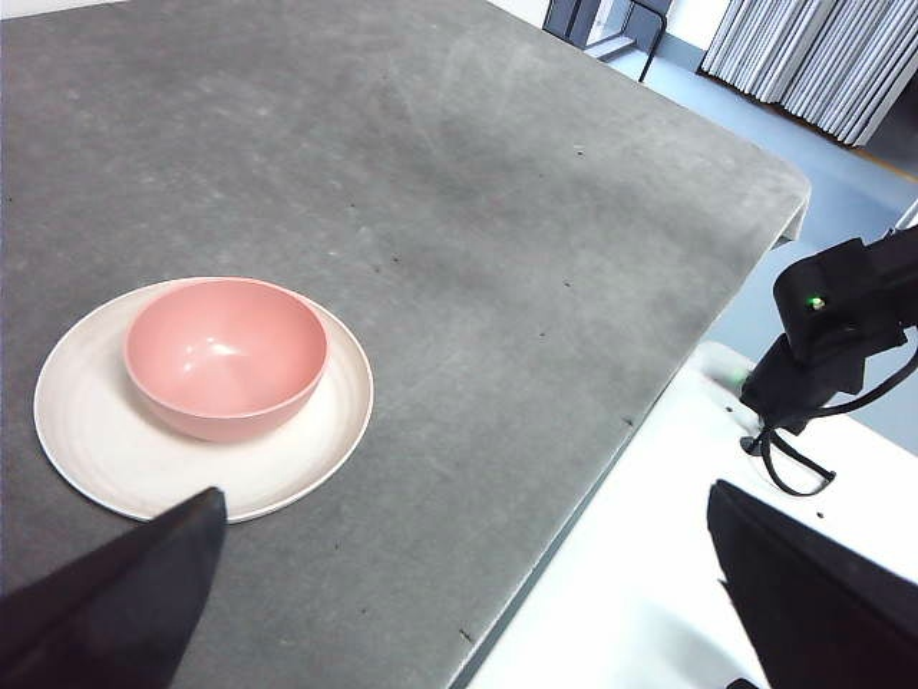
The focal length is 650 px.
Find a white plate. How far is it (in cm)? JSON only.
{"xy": [112, 451], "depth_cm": 40.1}
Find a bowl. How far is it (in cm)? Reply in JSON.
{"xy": [224, 352], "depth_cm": 47.0}
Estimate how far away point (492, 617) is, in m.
0.390
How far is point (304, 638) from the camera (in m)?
0.357
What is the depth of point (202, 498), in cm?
11.5
